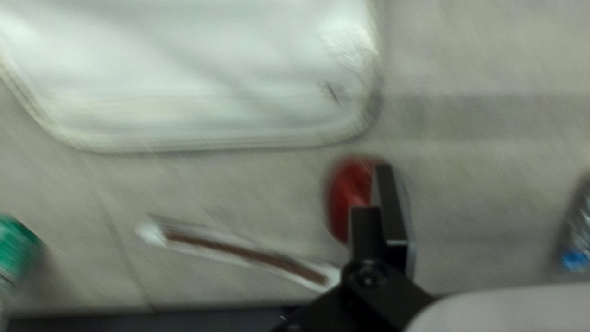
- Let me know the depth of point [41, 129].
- about 17.6 inches
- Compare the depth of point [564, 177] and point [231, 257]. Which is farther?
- point [231, 257]
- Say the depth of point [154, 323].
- about 25.5 inches
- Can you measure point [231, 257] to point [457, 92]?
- about 11.8 inches
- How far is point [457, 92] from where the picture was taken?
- about 16.1 inches
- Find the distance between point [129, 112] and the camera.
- about 15.9 inches
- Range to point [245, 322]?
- about 25.2 inches
